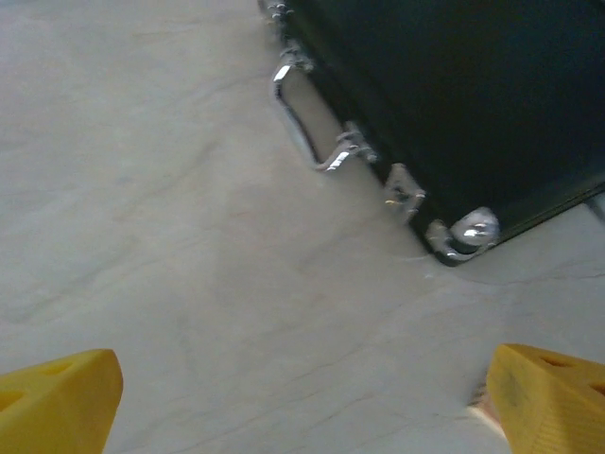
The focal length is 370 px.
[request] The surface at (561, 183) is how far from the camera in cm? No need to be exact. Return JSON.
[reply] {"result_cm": 20}
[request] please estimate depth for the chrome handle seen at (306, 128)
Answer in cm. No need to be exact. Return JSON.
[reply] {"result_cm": 30}
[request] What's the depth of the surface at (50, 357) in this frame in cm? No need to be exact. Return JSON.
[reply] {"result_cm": 23}
